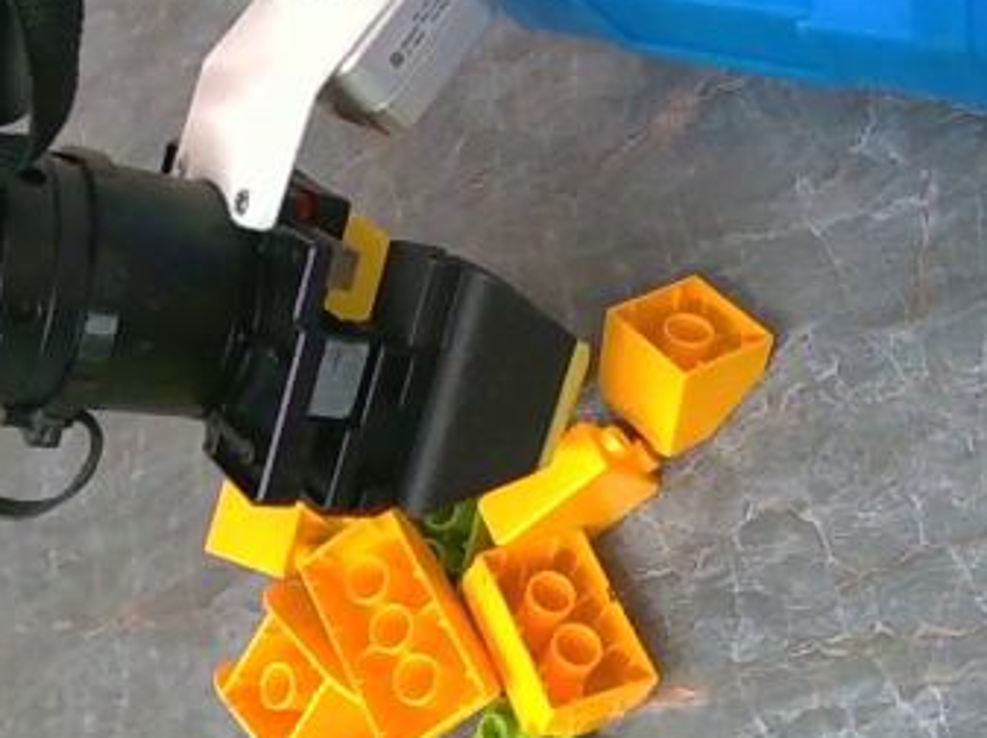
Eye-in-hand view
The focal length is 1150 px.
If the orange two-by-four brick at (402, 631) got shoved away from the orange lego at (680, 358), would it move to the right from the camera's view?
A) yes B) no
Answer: B
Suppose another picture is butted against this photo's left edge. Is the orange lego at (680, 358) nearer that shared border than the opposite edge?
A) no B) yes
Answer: A
